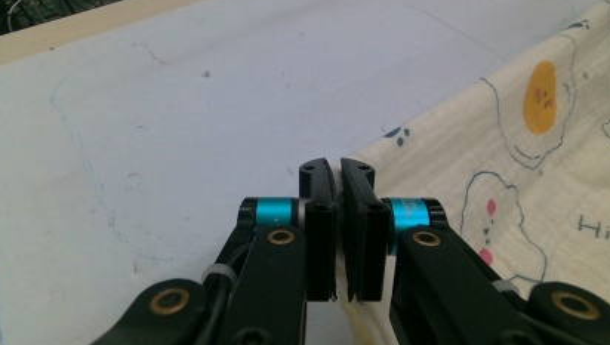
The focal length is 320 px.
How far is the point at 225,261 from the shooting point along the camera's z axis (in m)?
0.071

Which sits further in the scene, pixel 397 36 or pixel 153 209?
pixel 397 36

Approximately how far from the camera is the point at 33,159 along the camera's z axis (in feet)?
0.581

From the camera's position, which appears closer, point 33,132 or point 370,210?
point 370,210

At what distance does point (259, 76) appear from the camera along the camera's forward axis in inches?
8.86

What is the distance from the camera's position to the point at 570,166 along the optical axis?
0.630 feet

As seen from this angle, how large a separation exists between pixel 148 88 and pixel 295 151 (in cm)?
11.3

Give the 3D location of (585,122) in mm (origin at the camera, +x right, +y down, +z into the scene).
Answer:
(183, -33, 209)

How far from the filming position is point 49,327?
0.422ft

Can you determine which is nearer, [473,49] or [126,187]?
[126,187]

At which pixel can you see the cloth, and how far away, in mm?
(521, 142), 186 mm

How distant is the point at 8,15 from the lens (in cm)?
112.1

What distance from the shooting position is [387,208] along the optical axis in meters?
0.080

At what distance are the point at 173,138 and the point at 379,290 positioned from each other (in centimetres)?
15.4

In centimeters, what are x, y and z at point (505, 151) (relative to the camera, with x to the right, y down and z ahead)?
(11.2, -1.2, 18.0)

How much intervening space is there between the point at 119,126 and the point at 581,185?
27.4 cm

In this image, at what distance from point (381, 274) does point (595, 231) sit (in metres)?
0.157

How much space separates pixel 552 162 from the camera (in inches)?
7.54
